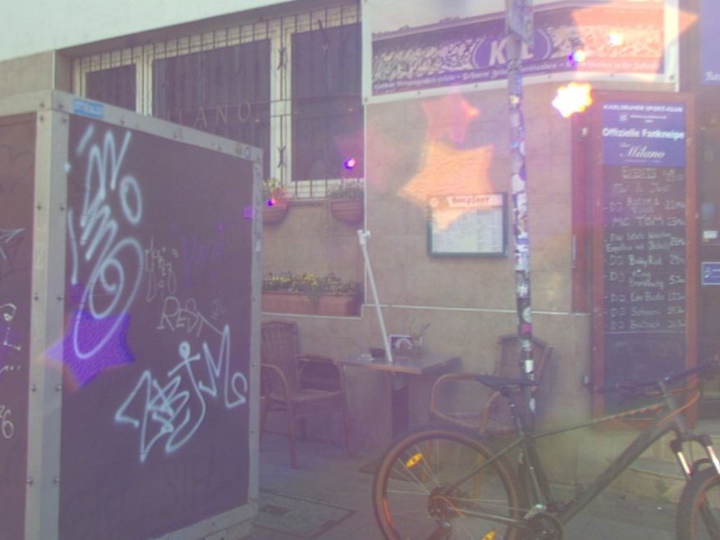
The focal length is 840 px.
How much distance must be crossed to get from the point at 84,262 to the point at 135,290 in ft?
0.90

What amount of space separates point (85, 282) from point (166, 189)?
21.3 inches

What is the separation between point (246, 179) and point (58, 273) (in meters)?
1.16

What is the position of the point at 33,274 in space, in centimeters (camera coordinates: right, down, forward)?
(-96, 2, 236)

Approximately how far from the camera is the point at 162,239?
2904 millimetres

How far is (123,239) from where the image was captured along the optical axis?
2702 millimetres

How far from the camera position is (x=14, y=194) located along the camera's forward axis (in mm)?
2463

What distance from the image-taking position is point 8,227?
2.49m

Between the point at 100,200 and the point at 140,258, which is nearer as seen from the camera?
the point at 100,200

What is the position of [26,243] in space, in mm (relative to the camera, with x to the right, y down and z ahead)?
(-1035, -78, 2464)

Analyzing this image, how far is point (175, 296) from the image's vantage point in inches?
118

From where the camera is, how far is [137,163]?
9.09ft

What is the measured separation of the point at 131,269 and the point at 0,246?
0.44 metres

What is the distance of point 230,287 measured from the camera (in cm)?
329

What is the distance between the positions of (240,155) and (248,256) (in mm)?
409

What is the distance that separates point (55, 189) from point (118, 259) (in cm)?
36

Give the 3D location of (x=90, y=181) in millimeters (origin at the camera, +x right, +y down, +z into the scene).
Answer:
(-853, -273, 2545)

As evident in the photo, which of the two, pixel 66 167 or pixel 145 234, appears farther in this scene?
pixel 145 234

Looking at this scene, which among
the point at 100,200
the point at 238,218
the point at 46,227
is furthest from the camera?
the point at 238,218

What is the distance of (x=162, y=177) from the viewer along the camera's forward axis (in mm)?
2894

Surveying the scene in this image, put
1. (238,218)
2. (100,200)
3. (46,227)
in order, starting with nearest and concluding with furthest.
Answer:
(46,227) → (100,200) → (238,218)

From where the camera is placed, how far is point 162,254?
294 cm

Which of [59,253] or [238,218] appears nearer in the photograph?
[59,253]
